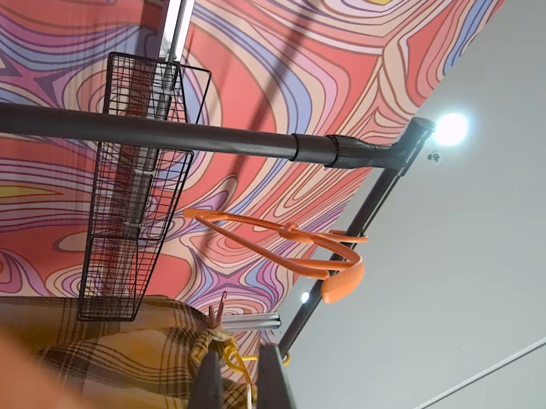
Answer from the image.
Along the camera's viewing axis, the point at (x=134, y=36) is 17.6 in out.
The camera is separated from the point at (x=365, y=128) by 28.8 in.
From where the picture was taken, the point at (x=27, y=9) is about 15.0 in away.
The range from the camera to the point at (x=32, y=12) is 15.1 in.
